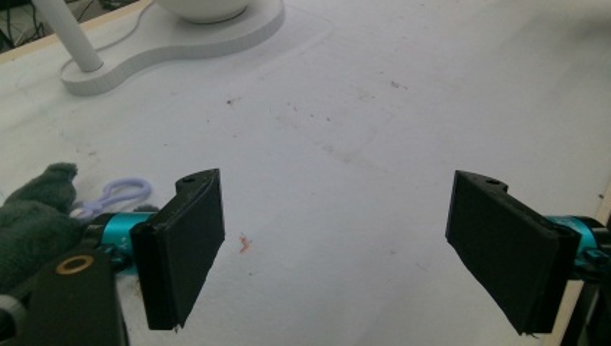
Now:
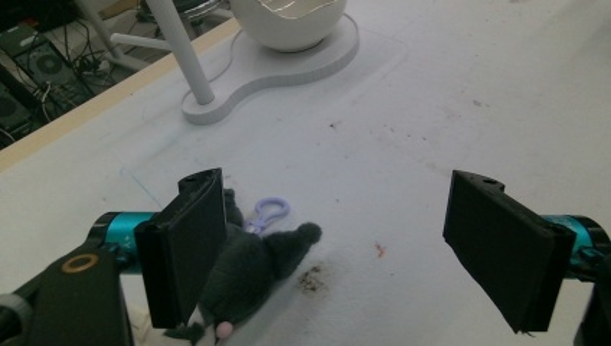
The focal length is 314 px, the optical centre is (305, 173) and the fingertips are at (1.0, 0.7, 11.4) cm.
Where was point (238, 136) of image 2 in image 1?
[120, 109]
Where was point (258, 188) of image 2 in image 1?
[122, 167]
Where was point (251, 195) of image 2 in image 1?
[112, 175]
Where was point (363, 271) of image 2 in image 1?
[217, 269]
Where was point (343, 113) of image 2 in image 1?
[246, 89]
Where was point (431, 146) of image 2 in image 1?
[334, 127]
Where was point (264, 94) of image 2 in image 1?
[164, 66]
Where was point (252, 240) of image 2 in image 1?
[52, 222]
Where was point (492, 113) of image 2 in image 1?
[408, 95]
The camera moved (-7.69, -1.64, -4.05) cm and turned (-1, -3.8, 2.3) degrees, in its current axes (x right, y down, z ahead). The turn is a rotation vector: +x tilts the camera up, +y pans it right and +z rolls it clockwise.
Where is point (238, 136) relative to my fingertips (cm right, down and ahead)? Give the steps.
Match in image 1: (120, 109)
Lens distortion: small
Without the rotation = (120, 109) rotated by (1, 3.8, -2.3) degrees = (144, 113)
Parallax in x = 144 - 238 = -94 px
Pixels from centre = 144 - 305 = -161 px
Depth = (focal length * move right - pixels from centre * move ahead) / parallax = (314 * (-7.69) - (-161) * (-4.05)) / (-94) = (-2414.66 - 652.05) / (-94) = -3066.71 / (-94) = 32.6 cm
Right of the camera = (x - centre x) * depth / focal length = (238 - 305) * 32.6 / 314 = -7.0 cm
Down from the camera = (y - centre y) * depth / focal length = (136 - 173) * 32.6 / 314 = -3.8 cm
Offset = (right, down, depth) - fingertips = (-7.0, -3.8, 32.6) - (1.0, 0.7, 11.4) = (-8.0, -4.5, 21.2) cm
If I closed now, would that point be between the fingertips? no
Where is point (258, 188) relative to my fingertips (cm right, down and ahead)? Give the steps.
Match in image 1: (122, 167)
Lens distortion: small
Without the rotation = (122, 167) rotated by (1, 3.8, -2.3) degrees = (149, 169)
Parallax in x = 149 - 258 = -109 px
Pixels from centre = 149 - 305 = -156 px
Depth = (focal length * move right - pixels from centre * move ahead) / parallax = (314 * (-7.69) - (-156) * (-4.05)) / (-109) = (-2414.66 - 631.8) / (-109) = -3046.46 / (-109) = 27.9 cm
Right of the camera = (x - centre x) * depth / focal length = (258 - 305) * 27.9 / 314 = -4.2 cm
Down from the camera = (y - centre y) * depth / focal length = (188 - 173) * 27.9 / 314 = 1.3 cm
Offset = (right, down, depth) - fingertips = (-4.2, 1.3, 27.9) - (1.0, 0.7, 11.4) = (-5.2, 0.6, 16.5) cm
If I closed now, would that point be between the fingertips? no
